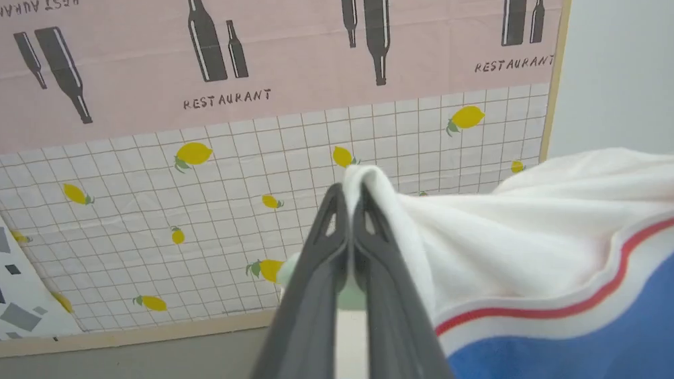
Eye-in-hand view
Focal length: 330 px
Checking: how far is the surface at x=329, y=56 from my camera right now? Approximately 0.621 meters
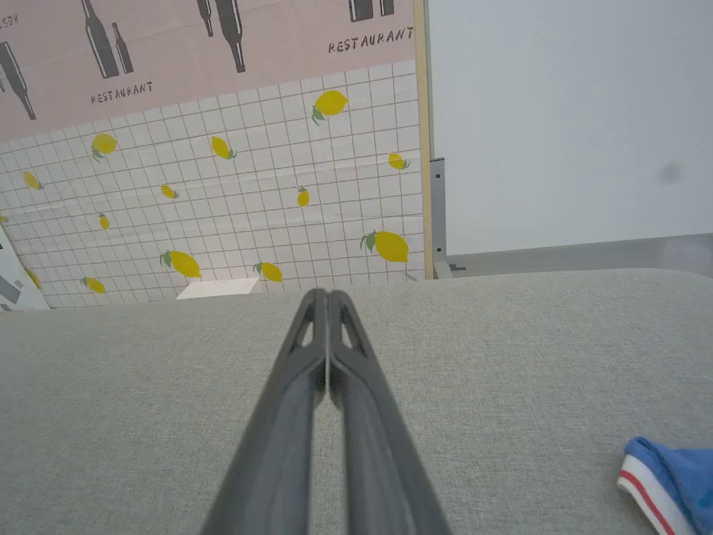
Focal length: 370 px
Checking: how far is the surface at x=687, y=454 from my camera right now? Approximately 0.215 meters
